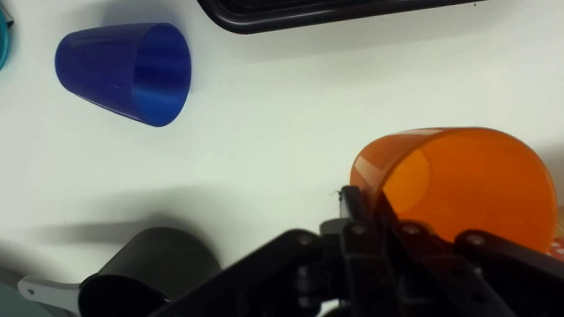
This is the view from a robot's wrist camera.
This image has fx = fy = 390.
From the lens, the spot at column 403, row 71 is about 0.31 m away.
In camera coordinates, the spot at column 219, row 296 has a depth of 0.10 m.
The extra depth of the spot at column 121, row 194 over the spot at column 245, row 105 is 0.05 m.
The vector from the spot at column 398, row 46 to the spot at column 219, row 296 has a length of 0.27 m.
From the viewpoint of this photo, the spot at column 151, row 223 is 0.41 m away.
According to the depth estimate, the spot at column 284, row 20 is 0.28 m from the camera.
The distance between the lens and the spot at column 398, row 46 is 0.31 m.
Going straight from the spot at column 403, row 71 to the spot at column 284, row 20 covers 0.11 m.
